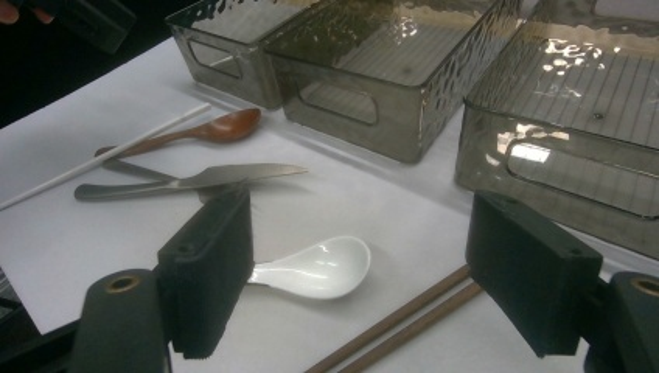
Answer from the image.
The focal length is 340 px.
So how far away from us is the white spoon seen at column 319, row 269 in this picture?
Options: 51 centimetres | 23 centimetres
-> 23 centimetres
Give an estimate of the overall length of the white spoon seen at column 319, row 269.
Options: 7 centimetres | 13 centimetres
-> 7 centimetres
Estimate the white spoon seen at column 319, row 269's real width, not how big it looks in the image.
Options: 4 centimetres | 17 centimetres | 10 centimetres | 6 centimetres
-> 4 centimetres
